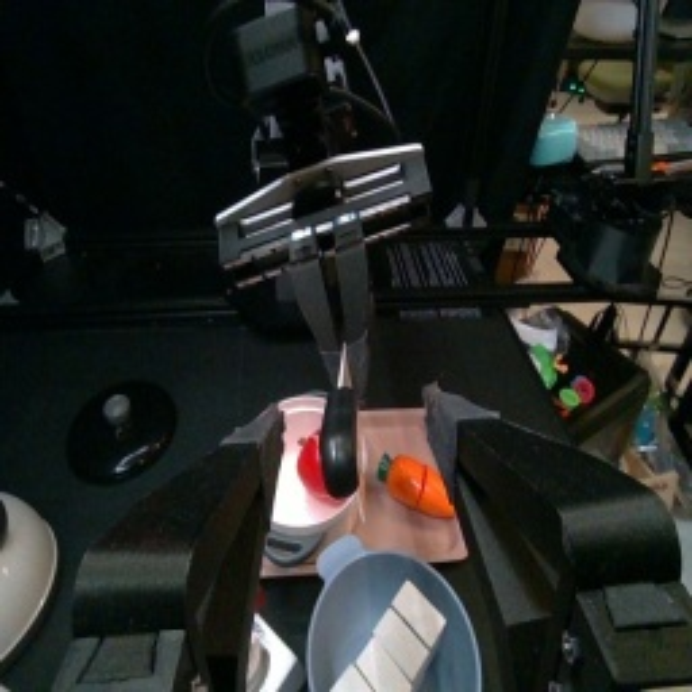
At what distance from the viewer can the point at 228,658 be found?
0.10 meters

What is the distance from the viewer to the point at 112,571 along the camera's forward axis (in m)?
0.07

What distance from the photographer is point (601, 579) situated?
7.1 cm

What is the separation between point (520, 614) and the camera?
0.332ft

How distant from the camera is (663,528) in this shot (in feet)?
0.24

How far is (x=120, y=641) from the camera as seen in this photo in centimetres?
6.8

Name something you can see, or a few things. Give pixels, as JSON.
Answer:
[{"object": "carrot", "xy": [414, 487]}, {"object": "edge-on cleaver", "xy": [341, 444]}]

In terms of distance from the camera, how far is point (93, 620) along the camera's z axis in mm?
68
